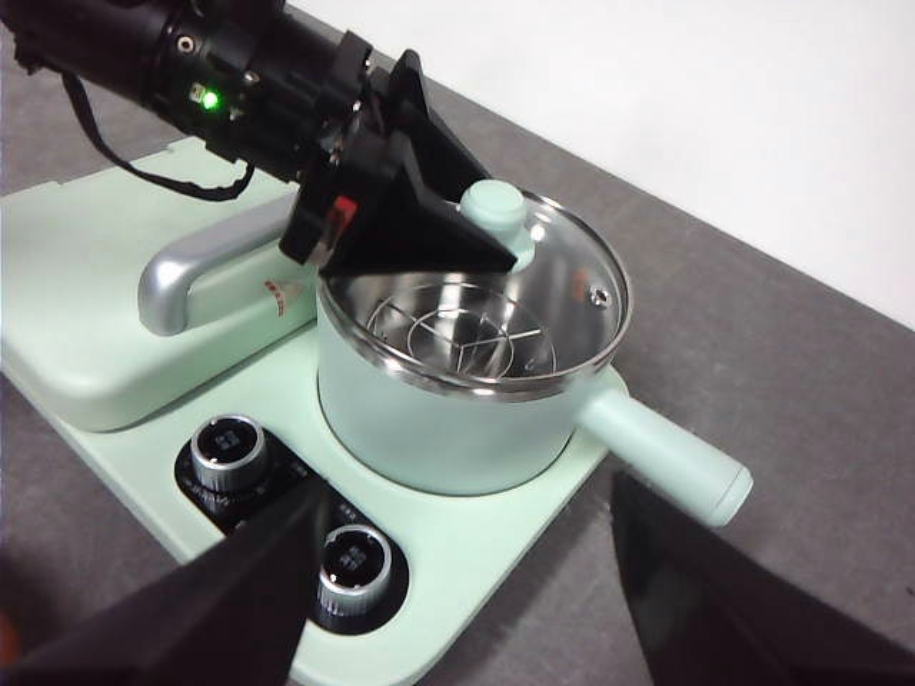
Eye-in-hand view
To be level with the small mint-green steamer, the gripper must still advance 14.1 centimeters.
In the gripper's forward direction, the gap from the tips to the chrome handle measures 19.9 centimeters.
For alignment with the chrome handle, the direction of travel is left.
